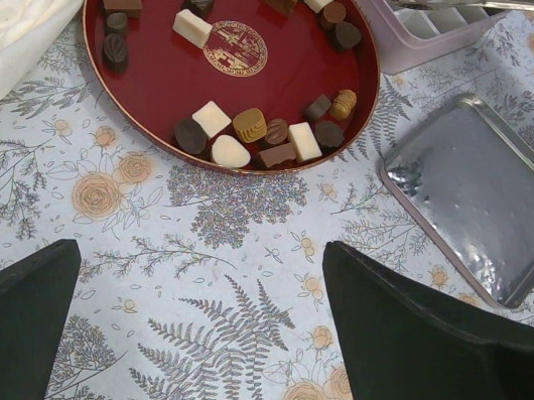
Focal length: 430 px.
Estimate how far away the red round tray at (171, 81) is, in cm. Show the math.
Physical size ≈ 29.4 cm
Opposite edges: (91, 59), (377, 59)
Size in the image = 377 - 91 = 286 px
Distance from the camera = focal length * physical size / size in the image = 430 * 29.4 / 286 = 44.2 cm
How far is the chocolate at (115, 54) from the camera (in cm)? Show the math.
Physical size ≈ 3.5 cm
Opposite edges: (115, 34), (115, 72)
Size in the image = 72 - 34 = 38 px
Distance from the camera = focal length * physical size / size in the image = 430 * 3.5 / 38 = 39.6 cm
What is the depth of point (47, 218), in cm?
34.2
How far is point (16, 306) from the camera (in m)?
0.100
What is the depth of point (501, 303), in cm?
40.6
